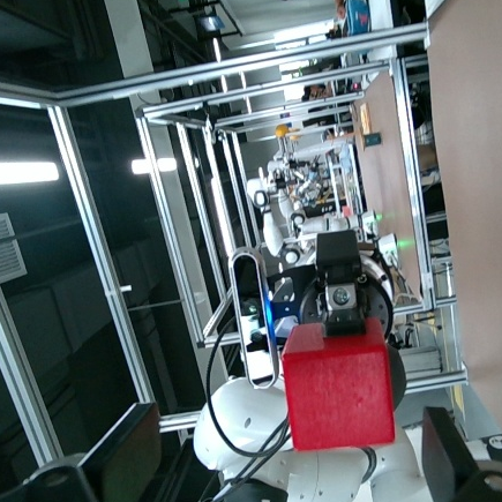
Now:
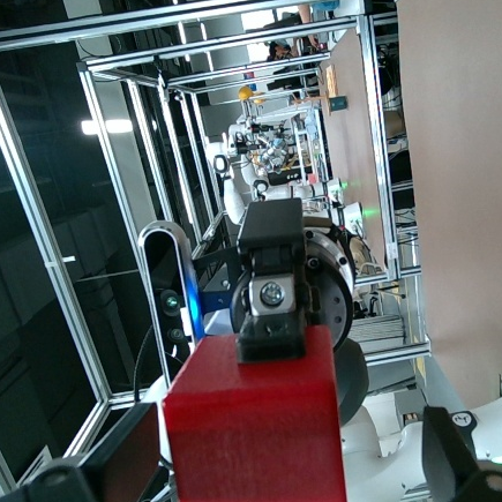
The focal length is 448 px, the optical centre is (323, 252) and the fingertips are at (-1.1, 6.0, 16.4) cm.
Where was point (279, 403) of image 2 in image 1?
[352, 357]
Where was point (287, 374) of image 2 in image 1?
[356, 342]
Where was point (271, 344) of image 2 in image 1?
[345, 325]
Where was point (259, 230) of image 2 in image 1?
[329, 252]
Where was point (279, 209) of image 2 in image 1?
[341, 238]
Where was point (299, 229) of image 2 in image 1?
[357, 252]
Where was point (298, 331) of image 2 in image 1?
[360, 318]
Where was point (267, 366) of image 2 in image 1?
[342, 338]
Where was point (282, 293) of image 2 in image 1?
[347, 295]
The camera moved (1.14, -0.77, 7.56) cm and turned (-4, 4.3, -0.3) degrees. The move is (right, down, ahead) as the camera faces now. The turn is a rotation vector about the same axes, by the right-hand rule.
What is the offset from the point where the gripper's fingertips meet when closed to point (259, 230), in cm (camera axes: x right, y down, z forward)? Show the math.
In image 1: (329, 252)
Lens distortion: small
Corrected for the turn = (329, 252) rotated by (4, -4.3, 0.3) degrees = (295, 221)
Parallax in x = 295 - 259 = 36 px
Pixels from centre = 295 - 323 = -28 px
Depth = (focal length * move right - pixels from centre * move ahead) / parallax = (448 * 1.14 - (-28) * 7.56) / 36 = (510.72 - (-211.68)) / 36 = 722.4 / 36 = 20.1 cm
Right of the camera = (x - centre x) * depth / focal length = (259 - 323) * 20.1 / 448 = -2.9 cm
Down from the camera = (y - centre y) * depth / focal length = (230 - 252) * 20.1 / 448 = -1.0 cm
From the fingertips = (right, down, depth) - fingertips = (-2.9, -1.0, 20.1) - (-1.1, 6.0, 16.4) = (-1.8, -7.0, 3.7) cm
Between the fingers? no
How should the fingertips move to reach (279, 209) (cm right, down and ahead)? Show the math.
In image 1: (341, 238)
Lens distortion: small
Corrected for the turn = (341, 238) rotated by (4, -4.3, 0.3) degrees = (308, 207)
Parallax in x = 308 - 279 = 29 px
Pixels from centre = 308 - 323 = -15 px
Depth = (focal length * move right - pixels from centre * move ahead) / parallax = (448 * 1.14 - (-15) * 7.56) / 29 = (510.72 - (-113.4)) / 29 = 624.12 / 29 = 21.5 cm
Right of the camera = (x - centre x) * depth / focal length = (279 - 323) * 21.5 / 448 = -2.1 cm
Down from the camera = (y - centre y) * depth / focal length = (209 - 252) * 21.5 / 448 = -2.1 cm
From the fingertips = (right, down, depth) - fingertips = (-2.1, -2.1, 21.5) - (-1.1, 6.0, 16.4) = (-1.0, -8.1, 5.1) cm
Between the fingers? no
